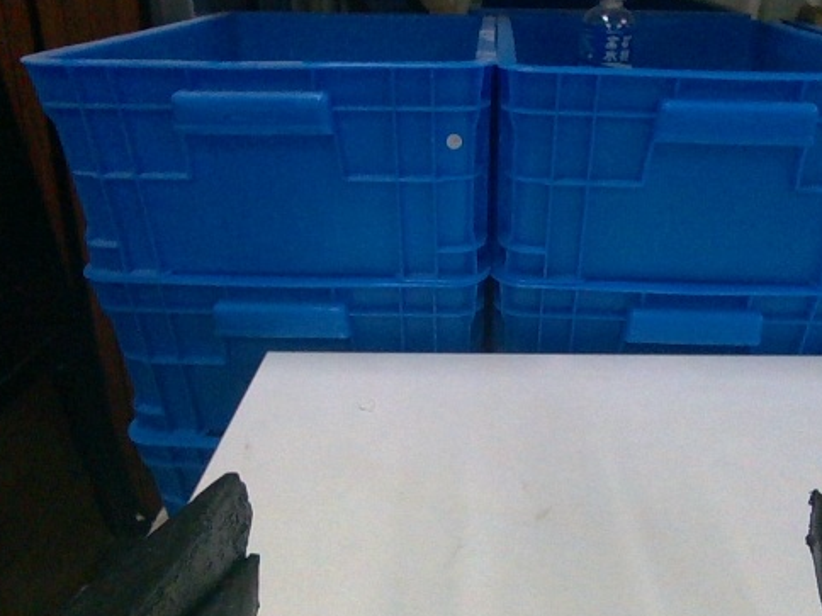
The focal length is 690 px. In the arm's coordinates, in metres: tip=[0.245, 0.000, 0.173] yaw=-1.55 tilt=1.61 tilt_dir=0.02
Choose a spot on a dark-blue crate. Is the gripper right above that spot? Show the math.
Dark-blue crate: at (544, 313)
Where the gripper would land: below the picture
Gap right in the picture ≈ 0.043 m
Gap up in the picture ≈ 0.414 m
Picture right, in the arm's axes = (cos(yaw), sin(yaw)) = (cos(-1.55), sin(-1.55)) = (0.021, -1.000)
Picture up, in the arm's axes = (-sin(yaw), cos(yaw)) = (1.000, 0.021)
Move = gap right * picture right + gap up * picture up = 0.043 * (0.021, -1.000) + 0.414 * (1.000, 0.021) = (0.415, -0.034) m
Target = tip + move = (0.245, 0.000) + (0.415, -0.034) = (0.660, -0.034) m
Distance to move = sqrt(0.415^2 + (-0.034)^2) = 0.416 m
Lined up (within 0.02 m)? 0.416 >= 0.02, so no
